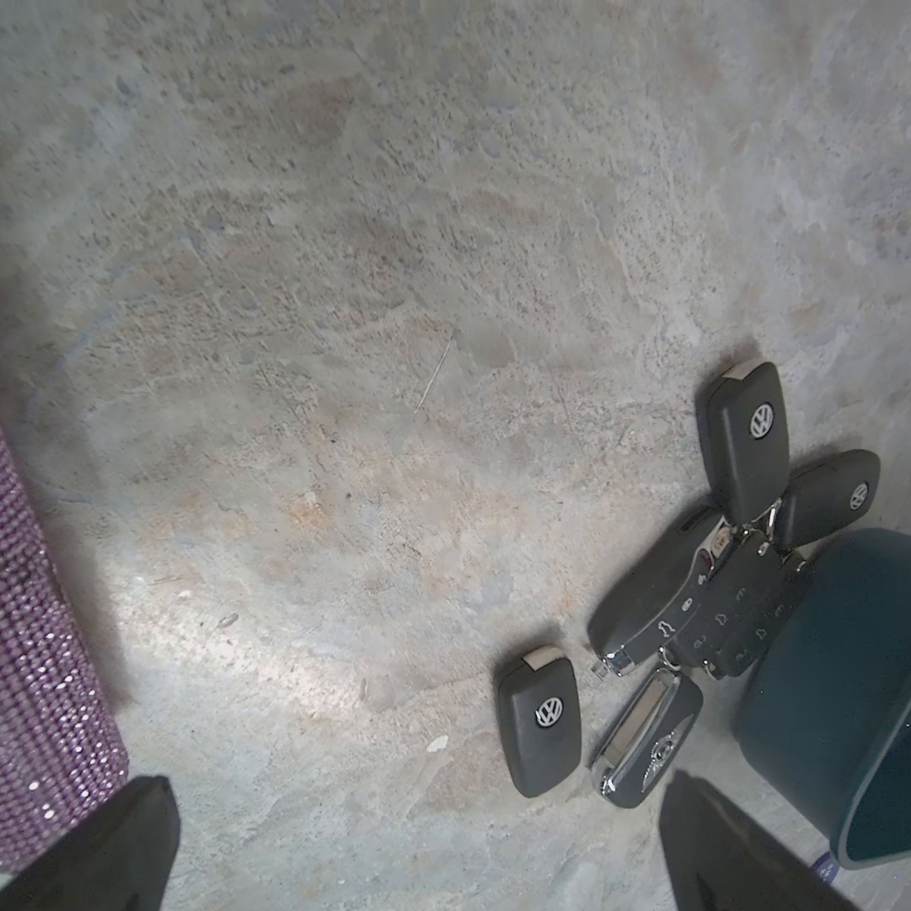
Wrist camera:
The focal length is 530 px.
longest extent of the black car key at pixel (x=743, y=418)	6.4 cm
width across the black car key at pixel (x=743, y=418)	3.7 cm
